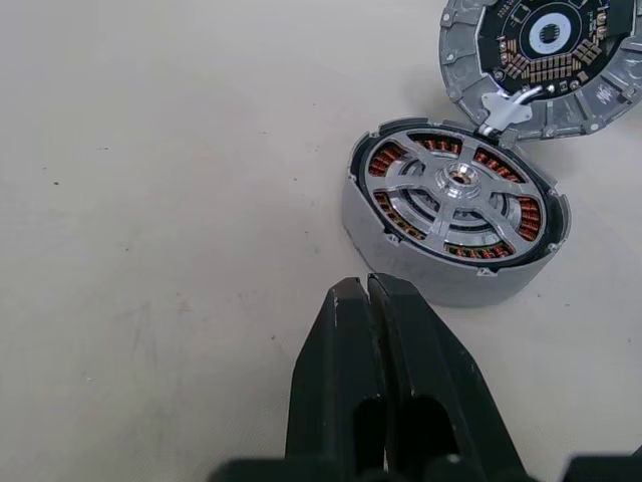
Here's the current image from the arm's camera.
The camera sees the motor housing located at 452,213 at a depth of 15cm.
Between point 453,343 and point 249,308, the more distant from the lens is point 249,308.
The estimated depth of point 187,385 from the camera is 12cm.
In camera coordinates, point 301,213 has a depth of 17cm.
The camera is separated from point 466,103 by 19cm.
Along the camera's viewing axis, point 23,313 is 12cm out.
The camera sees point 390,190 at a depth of 16cm.
